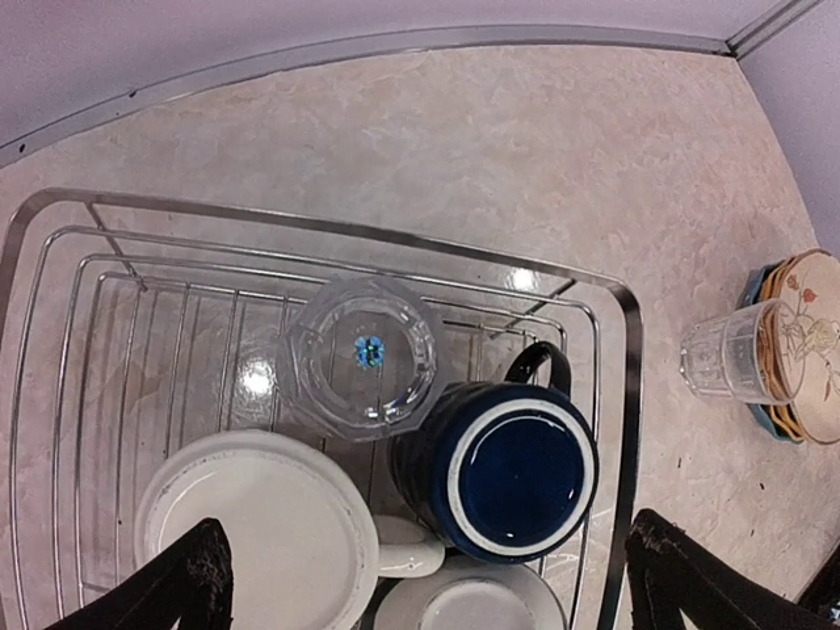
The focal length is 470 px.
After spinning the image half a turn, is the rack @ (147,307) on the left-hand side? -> no
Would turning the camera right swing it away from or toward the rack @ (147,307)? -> away from
